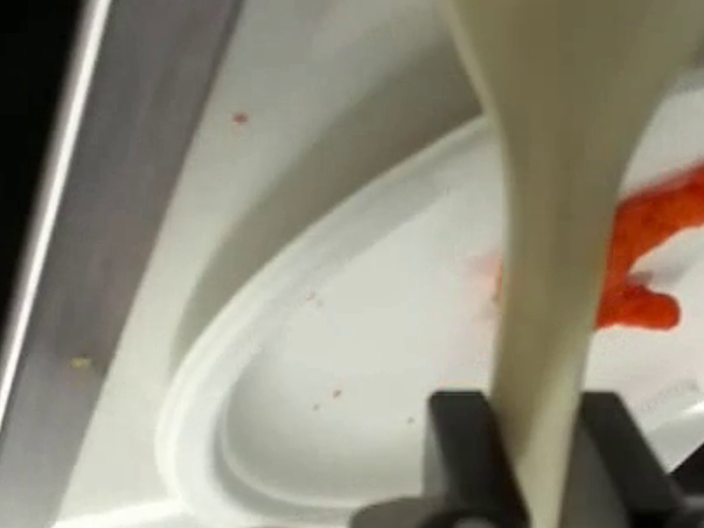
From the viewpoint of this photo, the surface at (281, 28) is 6.0 inches away.
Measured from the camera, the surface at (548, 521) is 6.3 inches away.
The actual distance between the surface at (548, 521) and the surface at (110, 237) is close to 2.7 inches.
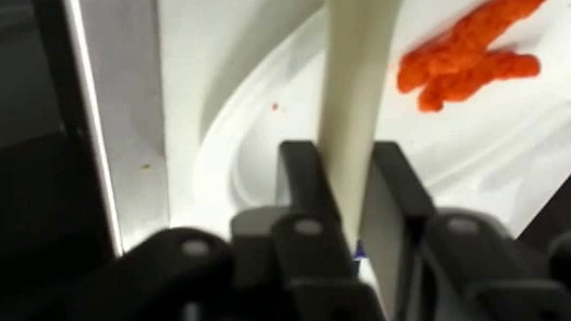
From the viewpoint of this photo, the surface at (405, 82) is 8.6 inches away.
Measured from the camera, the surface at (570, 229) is 57.7 inches away.
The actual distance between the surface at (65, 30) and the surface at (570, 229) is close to 56.0 inches.
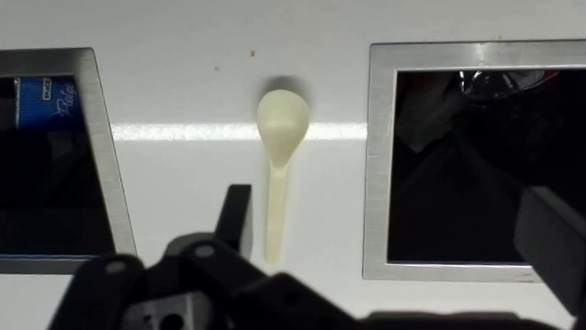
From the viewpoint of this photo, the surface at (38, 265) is 16.1 inches away.
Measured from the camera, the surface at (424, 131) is 26.3 inches away.
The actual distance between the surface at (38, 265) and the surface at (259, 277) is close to 14.6 inches.
